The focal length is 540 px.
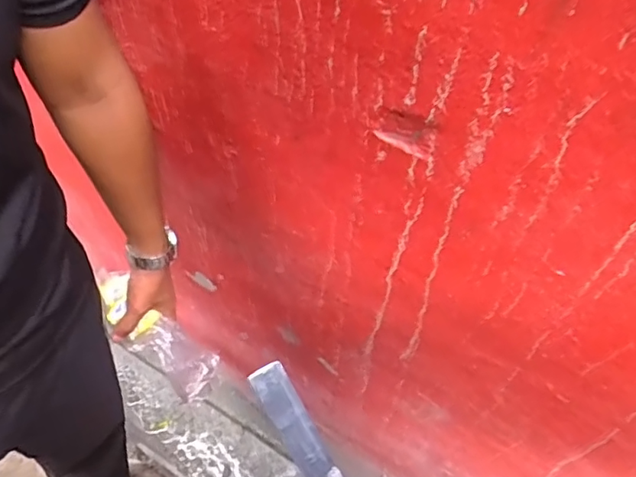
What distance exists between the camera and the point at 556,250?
0.39 metres

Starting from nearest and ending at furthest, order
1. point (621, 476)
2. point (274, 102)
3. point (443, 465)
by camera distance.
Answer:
point (274, 102) → point (621, 476) → point (443, 465)

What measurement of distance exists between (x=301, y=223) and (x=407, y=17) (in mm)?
280

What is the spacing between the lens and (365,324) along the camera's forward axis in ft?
2.18

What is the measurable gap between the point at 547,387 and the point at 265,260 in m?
0.35

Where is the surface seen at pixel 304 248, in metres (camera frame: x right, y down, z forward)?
(-0.015, 0.012, 0.607)

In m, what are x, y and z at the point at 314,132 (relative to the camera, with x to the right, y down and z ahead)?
(-0.003, -0.089, 0.452)

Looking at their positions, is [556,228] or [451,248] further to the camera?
[451,248]

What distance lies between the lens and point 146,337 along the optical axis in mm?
732

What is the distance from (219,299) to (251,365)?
209mm

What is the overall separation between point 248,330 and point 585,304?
23.27 inches

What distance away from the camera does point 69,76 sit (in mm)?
480

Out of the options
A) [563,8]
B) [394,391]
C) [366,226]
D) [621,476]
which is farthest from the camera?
[394,391]

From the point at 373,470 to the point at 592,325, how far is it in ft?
2.57

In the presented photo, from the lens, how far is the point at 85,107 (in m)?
0.51

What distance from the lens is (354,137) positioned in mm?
430

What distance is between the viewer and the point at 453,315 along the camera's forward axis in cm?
53.4

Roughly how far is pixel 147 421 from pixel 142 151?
1.25 m

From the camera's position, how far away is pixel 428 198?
434mm

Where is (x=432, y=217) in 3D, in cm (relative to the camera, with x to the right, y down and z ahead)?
(9.5, -1.8, 44.9)

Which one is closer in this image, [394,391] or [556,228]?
[556,228]

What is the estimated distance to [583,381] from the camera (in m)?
0.49

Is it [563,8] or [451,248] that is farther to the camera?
[451,248]
